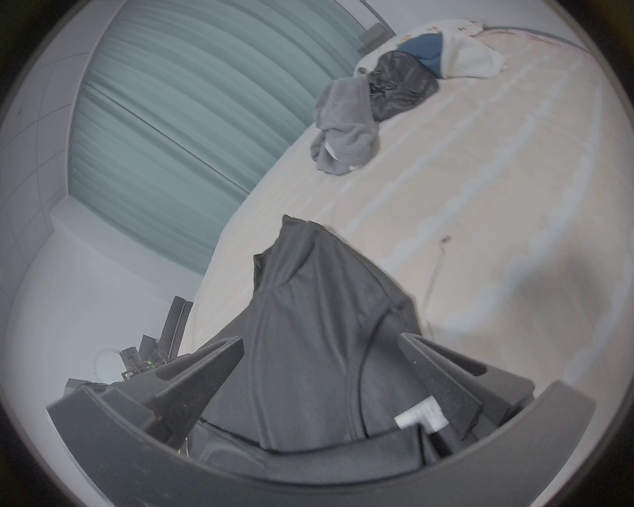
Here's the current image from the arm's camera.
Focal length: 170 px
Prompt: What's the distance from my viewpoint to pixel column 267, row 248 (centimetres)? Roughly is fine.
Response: 35 centimeters.

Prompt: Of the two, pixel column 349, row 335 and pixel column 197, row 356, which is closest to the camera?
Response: Pixel column 197, row 356.

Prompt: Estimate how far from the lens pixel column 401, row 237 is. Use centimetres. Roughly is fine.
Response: 15 centimeters.

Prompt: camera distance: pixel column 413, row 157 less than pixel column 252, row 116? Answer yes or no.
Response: Yes.

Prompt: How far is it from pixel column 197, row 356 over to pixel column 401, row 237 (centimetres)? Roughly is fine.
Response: 18 centimeters.

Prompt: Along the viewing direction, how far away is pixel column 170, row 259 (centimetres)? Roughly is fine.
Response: 198 centimeters.

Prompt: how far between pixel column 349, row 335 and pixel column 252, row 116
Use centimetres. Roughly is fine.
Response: 155 centimeters.

